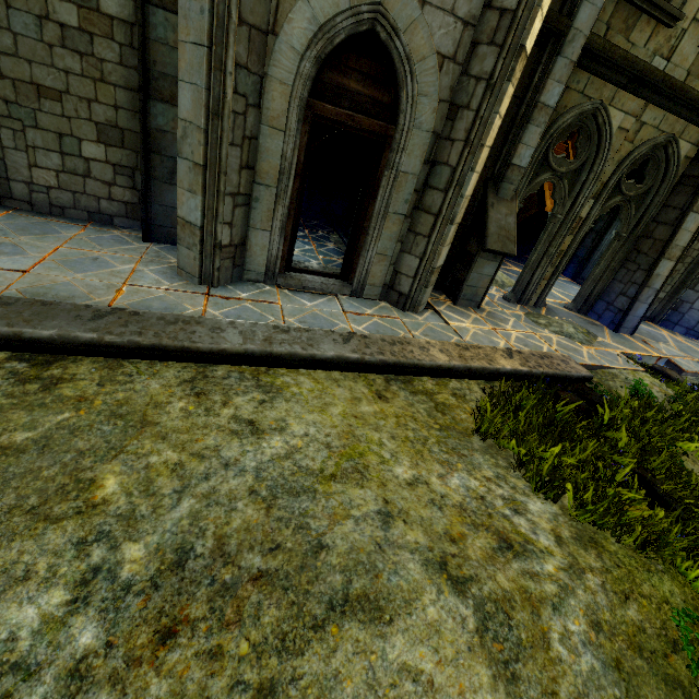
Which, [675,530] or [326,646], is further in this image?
[675,530]

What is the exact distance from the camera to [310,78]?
470 centimetres

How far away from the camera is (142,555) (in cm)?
231

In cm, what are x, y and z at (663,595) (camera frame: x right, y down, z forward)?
(236, 185, 262)

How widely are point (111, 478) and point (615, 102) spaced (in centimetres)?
997

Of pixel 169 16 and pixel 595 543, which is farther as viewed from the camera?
pixel 169 16

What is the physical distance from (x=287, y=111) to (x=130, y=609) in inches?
219

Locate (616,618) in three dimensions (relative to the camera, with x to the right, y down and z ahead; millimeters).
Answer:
(1825, 1840, 2389)

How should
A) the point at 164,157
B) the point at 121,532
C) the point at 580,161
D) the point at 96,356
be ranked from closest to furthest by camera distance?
the point at 121,532 → the point at 96,356 → the point at 164,157 → the point at 580,161

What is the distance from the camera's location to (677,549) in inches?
111

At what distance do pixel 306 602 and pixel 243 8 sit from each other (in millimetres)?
5797

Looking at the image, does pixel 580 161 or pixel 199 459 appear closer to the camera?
pixel 199 459

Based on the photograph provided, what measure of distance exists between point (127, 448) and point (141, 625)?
1.36m

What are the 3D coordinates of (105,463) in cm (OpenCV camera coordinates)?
(-195, 91, 279)

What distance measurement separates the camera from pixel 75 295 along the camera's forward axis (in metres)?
4.40

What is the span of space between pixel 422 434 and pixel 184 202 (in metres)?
4.50

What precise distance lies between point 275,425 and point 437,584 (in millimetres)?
1931

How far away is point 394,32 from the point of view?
4.61 metres

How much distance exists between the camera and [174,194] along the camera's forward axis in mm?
6188

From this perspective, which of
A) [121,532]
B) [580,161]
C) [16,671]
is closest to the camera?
[16,671]

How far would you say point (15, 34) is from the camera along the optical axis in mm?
5184

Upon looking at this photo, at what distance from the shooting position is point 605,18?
19.6 ft

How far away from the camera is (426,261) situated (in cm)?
637
